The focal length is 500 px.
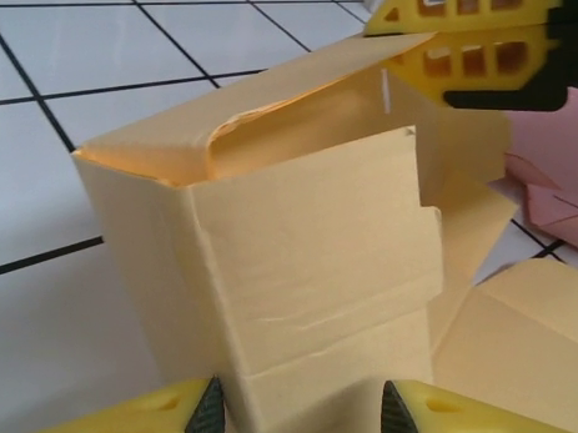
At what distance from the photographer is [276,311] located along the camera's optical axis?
0.264 feet

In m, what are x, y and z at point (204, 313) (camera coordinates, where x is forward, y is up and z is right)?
(0.083, -0.016, -0.014)

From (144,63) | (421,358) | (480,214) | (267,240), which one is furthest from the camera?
(144,63)

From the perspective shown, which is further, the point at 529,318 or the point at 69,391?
the point at 529,318

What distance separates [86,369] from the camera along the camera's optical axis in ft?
0.516

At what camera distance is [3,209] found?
0.637ft

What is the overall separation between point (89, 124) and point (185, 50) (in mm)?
106

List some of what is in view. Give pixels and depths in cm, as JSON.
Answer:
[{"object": "paper box", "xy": [311, 245], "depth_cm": 8.0}]

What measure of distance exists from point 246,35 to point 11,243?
9.53 inches

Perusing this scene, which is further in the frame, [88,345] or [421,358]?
[88,345]

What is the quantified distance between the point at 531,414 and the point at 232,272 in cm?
16.4

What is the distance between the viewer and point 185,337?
0.325 feet

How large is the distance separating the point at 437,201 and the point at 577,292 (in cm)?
8.4

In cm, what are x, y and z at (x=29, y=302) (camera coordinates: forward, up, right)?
(16.9, -2.9, -8.9)

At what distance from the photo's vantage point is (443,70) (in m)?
0.170

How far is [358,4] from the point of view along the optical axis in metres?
0.484

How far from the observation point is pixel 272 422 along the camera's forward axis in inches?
3.37

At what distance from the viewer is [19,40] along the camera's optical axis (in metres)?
0.281
